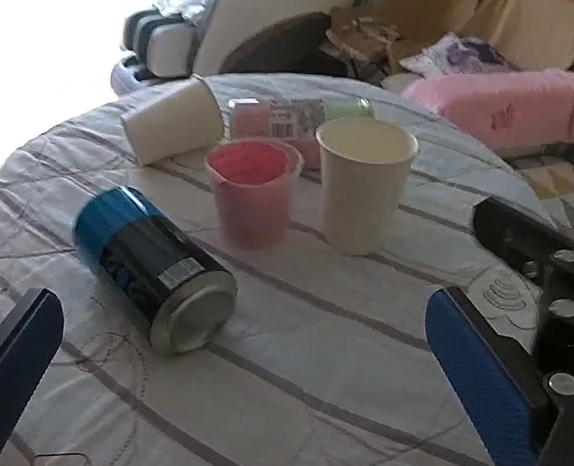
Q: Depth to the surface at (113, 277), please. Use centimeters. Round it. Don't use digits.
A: Twenty-six centimetres.
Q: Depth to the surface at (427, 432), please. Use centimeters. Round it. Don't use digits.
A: Twenty-three centimetres.
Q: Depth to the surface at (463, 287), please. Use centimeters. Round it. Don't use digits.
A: Thirty-one centimetres.
